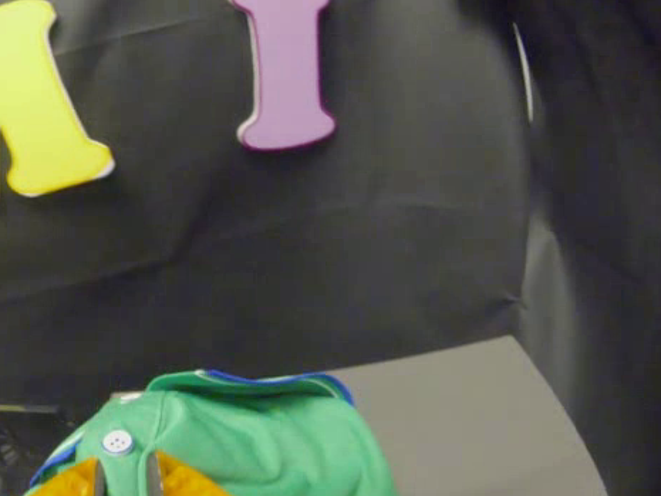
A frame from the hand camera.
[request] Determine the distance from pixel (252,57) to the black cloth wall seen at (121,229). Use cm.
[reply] ~33.2 cm
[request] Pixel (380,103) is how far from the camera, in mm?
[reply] ~633 mm
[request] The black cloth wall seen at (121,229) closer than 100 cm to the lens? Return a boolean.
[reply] True
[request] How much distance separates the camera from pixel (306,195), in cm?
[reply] ~66.3 cm
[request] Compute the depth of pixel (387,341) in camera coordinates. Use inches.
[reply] ~32.2 in
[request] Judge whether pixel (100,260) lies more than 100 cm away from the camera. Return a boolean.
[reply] False
